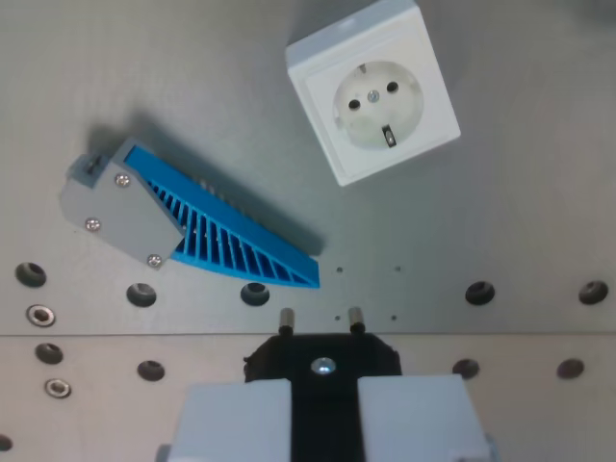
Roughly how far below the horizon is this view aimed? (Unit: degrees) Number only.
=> 63
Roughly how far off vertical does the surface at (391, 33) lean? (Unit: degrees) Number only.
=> 66
